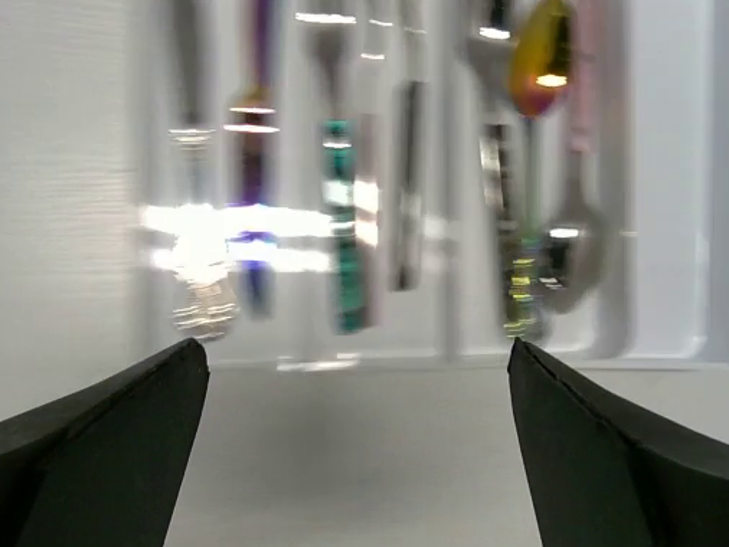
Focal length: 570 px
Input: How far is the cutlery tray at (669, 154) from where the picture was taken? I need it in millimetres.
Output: 363 millimetres
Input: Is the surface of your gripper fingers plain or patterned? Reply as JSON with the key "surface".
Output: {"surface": "plain"}
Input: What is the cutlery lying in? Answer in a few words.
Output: A white divided tray
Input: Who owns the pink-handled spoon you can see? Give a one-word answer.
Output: Unknown
